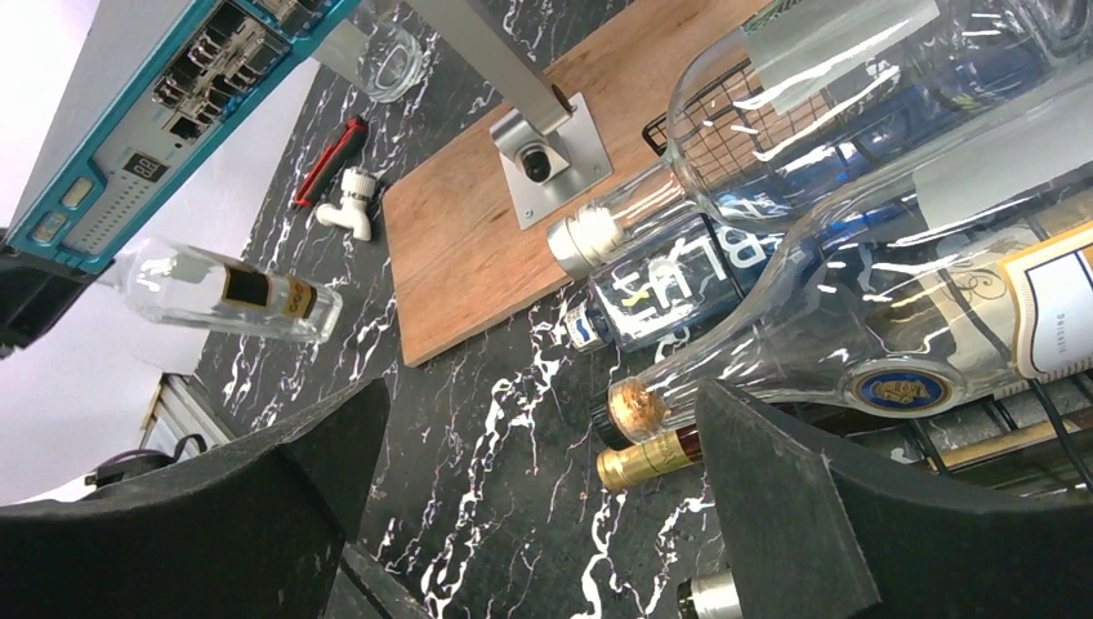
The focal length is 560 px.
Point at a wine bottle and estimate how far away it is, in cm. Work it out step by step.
Position in the image: (917, 306)
Edges: (823, 205), (931, 414)
Apparent span = sqrt((931 - 823)^2 + (414 - 205)^2) = 235 px
Real span: about 8.2 cm
Depth = focal length * real span / apparent span = 560 * 8.2 / 235 = 19.5 cm
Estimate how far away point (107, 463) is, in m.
0.591
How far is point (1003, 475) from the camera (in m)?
0.241
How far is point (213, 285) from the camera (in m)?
0.513
